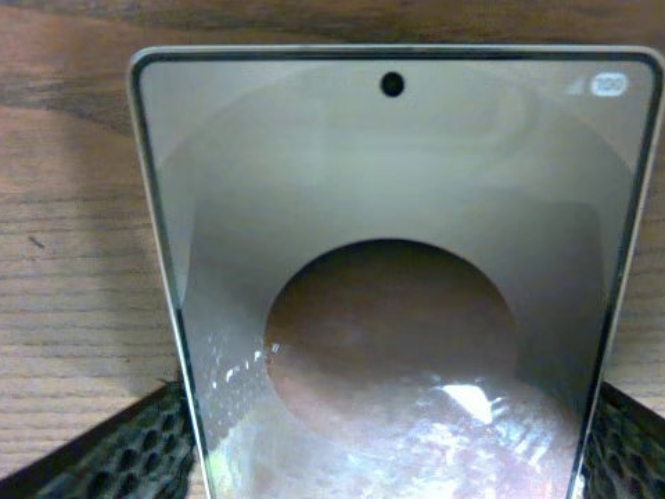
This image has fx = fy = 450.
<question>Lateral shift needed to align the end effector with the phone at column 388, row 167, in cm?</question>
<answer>0.3 to the right</answer>
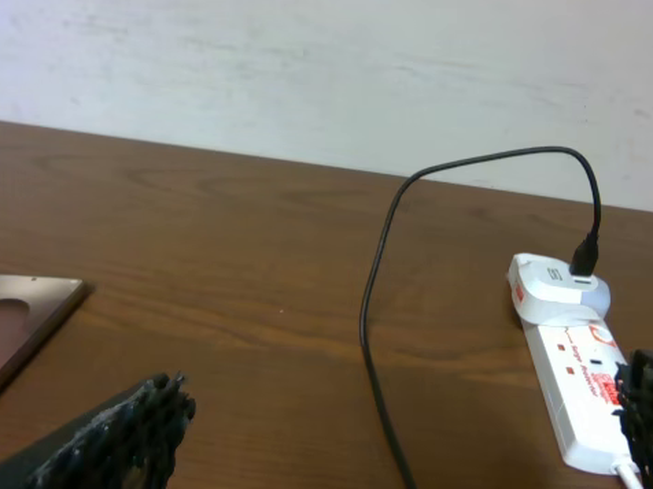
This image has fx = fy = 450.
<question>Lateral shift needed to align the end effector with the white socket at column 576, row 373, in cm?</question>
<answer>12.9 to the right</answer>
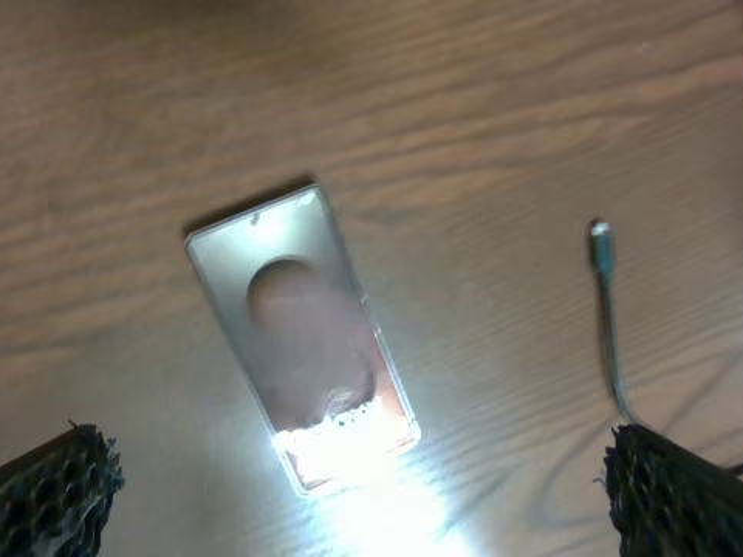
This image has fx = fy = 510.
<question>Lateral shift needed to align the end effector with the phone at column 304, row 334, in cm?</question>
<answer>2.5 to the left</answer>
